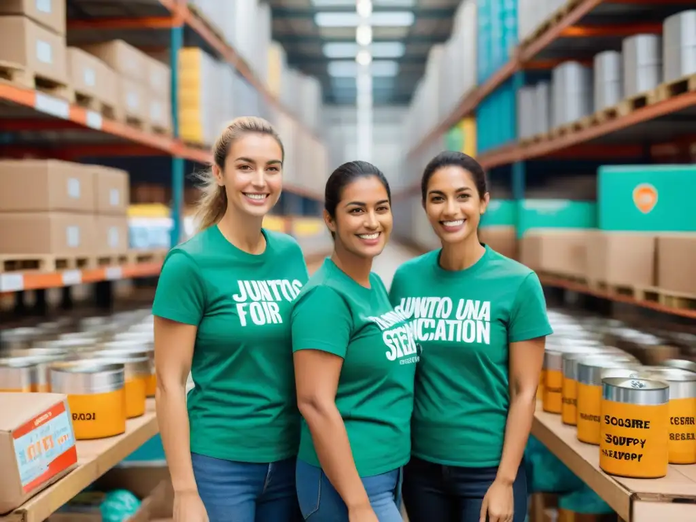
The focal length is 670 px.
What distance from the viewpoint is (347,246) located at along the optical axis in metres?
1.84

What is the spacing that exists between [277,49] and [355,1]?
1693mm

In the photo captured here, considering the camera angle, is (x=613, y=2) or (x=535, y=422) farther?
(x=613, y=2)

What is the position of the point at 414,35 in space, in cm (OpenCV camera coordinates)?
(109, -373, 1108)

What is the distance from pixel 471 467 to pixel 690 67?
7.16 ft

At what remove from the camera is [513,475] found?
189 centimetres

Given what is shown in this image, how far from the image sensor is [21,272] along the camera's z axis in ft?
9.98

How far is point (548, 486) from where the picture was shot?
126 inches

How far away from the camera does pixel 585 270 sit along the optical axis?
3.90m

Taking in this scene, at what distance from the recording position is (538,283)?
199cm

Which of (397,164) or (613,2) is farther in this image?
(397,164)

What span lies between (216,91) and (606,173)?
122 inches

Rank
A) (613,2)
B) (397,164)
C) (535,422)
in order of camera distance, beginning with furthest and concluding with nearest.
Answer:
1. (397,164)
2. (613,2)
3. (535,422)

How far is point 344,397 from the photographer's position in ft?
5.86

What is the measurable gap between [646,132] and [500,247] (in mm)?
1359

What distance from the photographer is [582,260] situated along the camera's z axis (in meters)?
4.04

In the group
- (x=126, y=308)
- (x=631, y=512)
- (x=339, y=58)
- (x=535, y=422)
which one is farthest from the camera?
(x=339, y=58)

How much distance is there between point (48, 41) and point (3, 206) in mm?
795

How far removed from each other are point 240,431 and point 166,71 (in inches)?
133

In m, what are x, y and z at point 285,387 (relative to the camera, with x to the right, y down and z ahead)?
(-0.18, 0.36, 1.91)

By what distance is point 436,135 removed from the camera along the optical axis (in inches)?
369

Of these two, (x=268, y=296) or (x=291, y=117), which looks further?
(x=291, y=117)

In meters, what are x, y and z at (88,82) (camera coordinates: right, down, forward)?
(-1.33, -0.92, 3.45)
